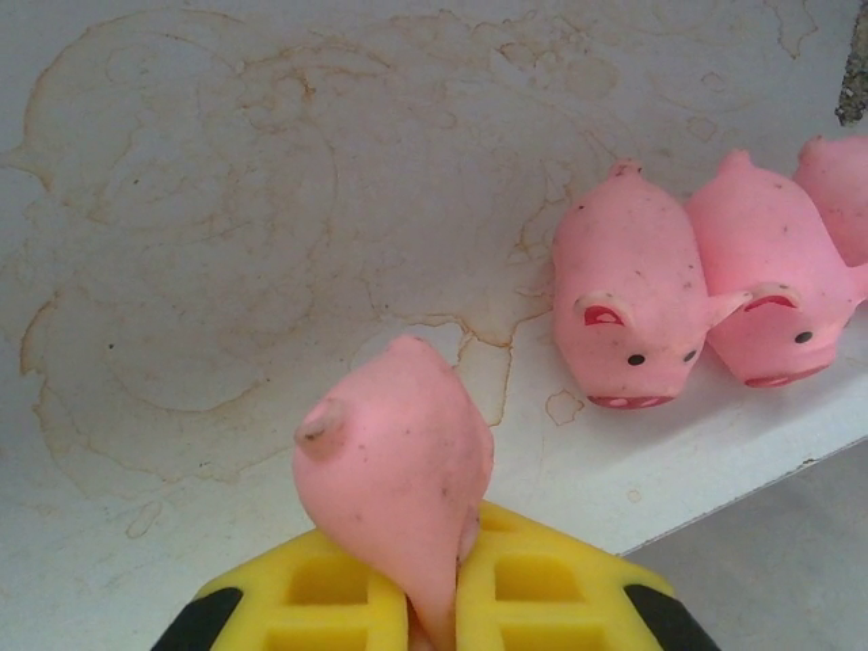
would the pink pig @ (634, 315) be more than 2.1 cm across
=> Yep
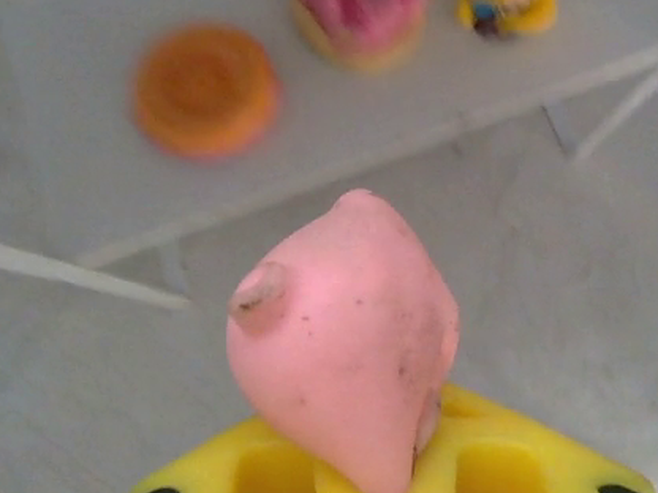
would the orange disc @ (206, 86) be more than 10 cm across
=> Nope
